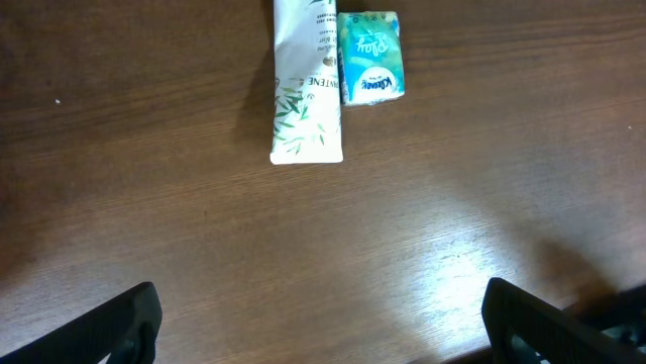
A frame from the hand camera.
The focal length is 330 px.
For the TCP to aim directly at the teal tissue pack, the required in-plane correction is 4 cm to the right and 4 cm up.
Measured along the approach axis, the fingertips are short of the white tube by 19 cm.
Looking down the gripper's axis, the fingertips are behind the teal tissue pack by 23 cm.
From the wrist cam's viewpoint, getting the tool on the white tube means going up.
